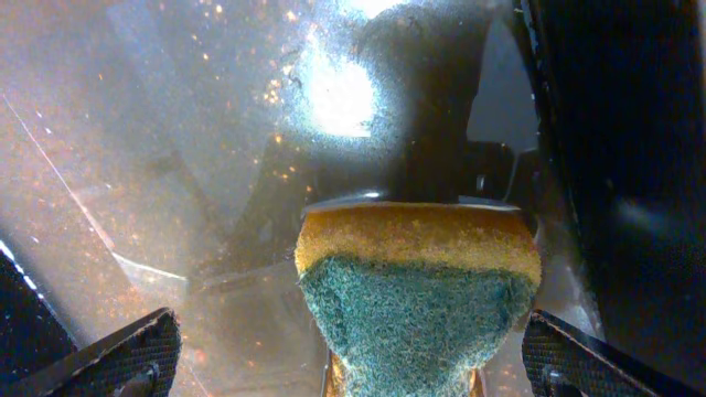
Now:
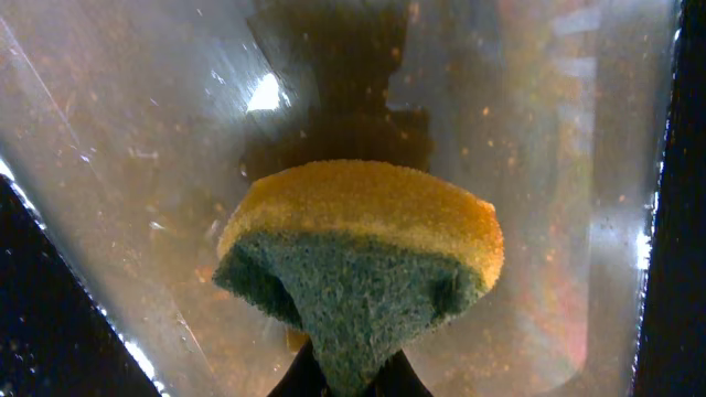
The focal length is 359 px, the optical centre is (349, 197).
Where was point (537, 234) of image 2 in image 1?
hidden
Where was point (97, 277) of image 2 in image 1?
[80, 333]
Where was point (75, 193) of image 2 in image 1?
[54, 267]
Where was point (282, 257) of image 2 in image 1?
moved
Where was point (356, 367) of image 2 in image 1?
on the gripper
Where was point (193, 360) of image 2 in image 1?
out of view
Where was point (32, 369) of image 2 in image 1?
out of view
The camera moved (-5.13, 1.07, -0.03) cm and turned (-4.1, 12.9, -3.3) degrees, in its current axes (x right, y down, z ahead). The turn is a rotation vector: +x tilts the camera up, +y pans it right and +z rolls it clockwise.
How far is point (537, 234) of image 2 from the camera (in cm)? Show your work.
In image 1: hidden, so can't triangulate
Depth ≈ 10.7 cm
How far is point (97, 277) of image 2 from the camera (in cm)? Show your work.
In image 1: (80, 333)
Lens distortion: small
Corrected for the turn = (80, 333) rotated by (4.1, -12.9, 3.3) degrees = (-74, 311)
Parallax in x = -74 − 97 = -171 px
Pixels from centre = -74 − 349 = -423 px
Depth = (focal length × move right − pixels from centre × move ahead) / parallax = (359 × (-5.13) − (-423) × (-0.03)) / (-171) = (-1841.67 − 12.69) / (-171) = -1854.36 / (-171) = 10.8 cm
